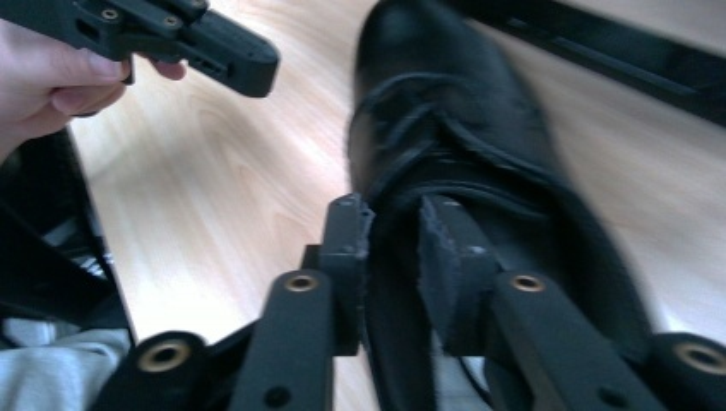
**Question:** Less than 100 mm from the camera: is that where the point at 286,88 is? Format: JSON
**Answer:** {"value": false}

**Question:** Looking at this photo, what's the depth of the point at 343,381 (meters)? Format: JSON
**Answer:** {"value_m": 0.192}

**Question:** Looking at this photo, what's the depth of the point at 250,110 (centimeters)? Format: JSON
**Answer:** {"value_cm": 30.7}

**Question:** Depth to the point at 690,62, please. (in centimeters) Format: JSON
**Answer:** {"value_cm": 18.6}

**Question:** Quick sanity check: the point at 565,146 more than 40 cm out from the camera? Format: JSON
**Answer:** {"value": false}

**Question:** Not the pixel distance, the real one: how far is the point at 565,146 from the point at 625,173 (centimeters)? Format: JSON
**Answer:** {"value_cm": 3.1}

